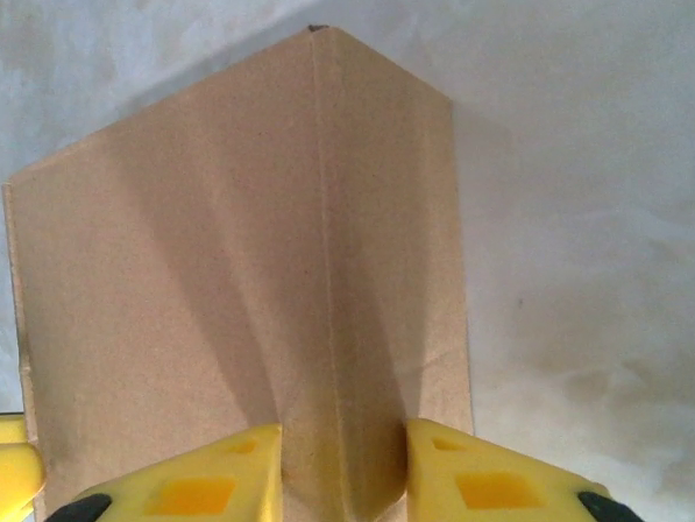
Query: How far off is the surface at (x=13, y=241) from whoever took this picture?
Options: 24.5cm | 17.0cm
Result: 17.0cm
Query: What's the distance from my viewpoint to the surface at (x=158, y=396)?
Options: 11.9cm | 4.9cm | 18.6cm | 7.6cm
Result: 11.9cm
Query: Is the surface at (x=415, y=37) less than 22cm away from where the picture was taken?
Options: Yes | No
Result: Yes
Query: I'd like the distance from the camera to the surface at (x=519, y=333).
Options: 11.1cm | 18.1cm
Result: 11.1cm
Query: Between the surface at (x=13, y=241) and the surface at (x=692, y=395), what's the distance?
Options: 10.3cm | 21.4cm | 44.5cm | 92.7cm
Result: 21.4cm
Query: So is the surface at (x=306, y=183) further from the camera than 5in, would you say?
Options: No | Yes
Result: No
